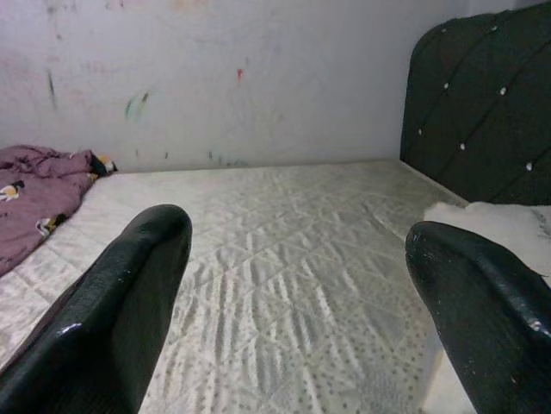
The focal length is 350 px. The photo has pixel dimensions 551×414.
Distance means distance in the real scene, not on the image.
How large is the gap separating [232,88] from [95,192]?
2.139 feet

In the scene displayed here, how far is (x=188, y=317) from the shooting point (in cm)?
65.7

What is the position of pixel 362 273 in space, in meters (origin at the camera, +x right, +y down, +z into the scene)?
(0.191, 0.152, 0.780)

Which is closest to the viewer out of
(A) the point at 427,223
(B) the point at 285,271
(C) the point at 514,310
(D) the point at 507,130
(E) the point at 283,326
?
(C) the point at 514,310

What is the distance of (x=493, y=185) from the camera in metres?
1.005

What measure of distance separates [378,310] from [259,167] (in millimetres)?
962

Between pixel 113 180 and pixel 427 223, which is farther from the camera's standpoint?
pixel 113 180

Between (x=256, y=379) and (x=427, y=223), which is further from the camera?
(x=256, y=379)

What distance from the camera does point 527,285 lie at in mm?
64

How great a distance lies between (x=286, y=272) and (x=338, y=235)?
0.227 m

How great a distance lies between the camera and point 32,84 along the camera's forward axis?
4.314 feet

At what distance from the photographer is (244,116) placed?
1441 millimetres

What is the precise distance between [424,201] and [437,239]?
1144 mm

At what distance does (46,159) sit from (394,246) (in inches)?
51.59

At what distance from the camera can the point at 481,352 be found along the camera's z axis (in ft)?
0.234

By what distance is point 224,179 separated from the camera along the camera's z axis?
1.362 metres

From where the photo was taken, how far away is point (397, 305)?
0.683m

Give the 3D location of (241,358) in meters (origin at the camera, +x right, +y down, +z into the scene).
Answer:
(-0.059, 0.248, 0.567)

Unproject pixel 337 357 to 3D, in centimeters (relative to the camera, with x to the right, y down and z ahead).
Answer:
(9.8, 24.7, 56.8)

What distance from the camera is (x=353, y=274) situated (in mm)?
777

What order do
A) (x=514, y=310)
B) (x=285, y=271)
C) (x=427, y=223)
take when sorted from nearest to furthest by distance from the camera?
(x=514, y=310) < (x=427, y=223) < (x=285, y=271)

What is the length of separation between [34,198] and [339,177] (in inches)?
41.56

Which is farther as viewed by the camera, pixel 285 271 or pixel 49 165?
pixel 49 165
